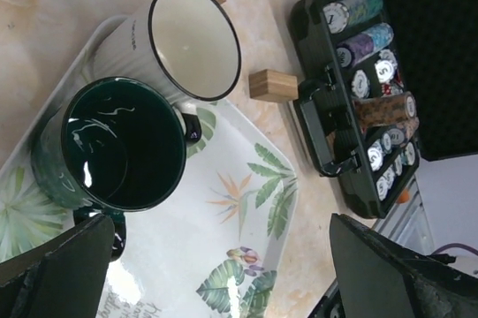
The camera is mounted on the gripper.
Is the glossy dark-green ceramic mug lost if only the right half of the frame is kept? yes
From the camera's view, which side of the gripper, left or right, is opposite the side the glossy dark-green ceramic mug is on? right
